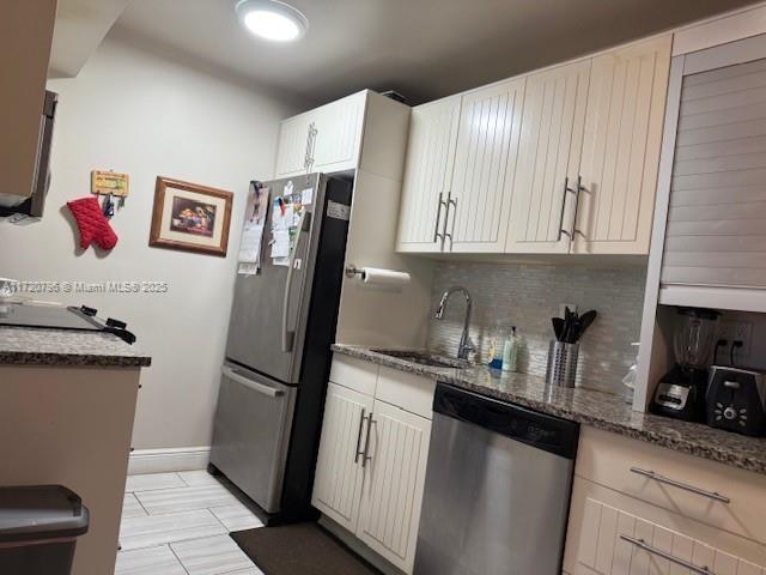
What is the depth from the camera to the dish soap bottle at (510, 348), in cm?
252.0
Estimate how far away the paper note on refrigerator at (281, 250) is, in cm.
282.6
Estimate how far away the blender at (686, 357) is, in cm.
175.6
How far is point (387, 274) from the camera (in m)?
2.736
